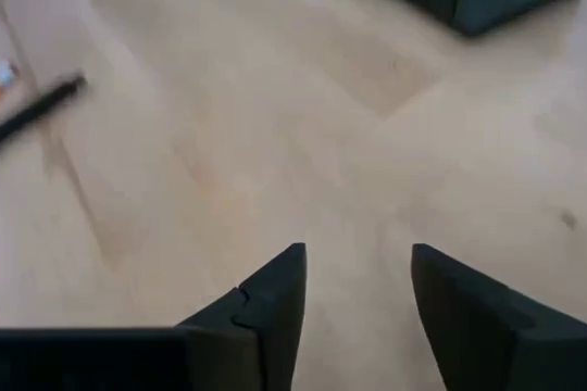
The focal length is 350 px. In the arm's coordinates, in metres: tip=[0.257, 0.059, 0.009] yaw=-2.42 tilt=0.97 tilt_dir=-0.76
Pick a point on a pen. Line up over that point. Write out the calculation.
Pen: pixel (29, 113)
Where the gripper would land: (361, 289)
Offset right in the picture: about -0.195 m
Offset up in the picture: about 0.114 m
Picture right, in the arm's axes = (cos(yaw), sin(yaw)) = (cos(-2.42), sin(-2.42)) = (-0.751, -0.661)
Picture up, in the arm's axes = (-sin(yaw), cos(yaw)) = (0.661, -0.751)
Move = offset right * picture right + offset up * picture up = -0.195 * (-0.751, -0.661) + 0.114 * (0.661, -0.751) = (0.222, 0.043) m
New position = tip + move = (0.257, 0.059) + (0.222, 0.043) = (0.479, 0.102) m
Distance to move = sqrt(0.222^2 + 0.043^2) = 0.226 m
Lined up before moving (within 0.02 m)? 0.226 >= 0.02, so no
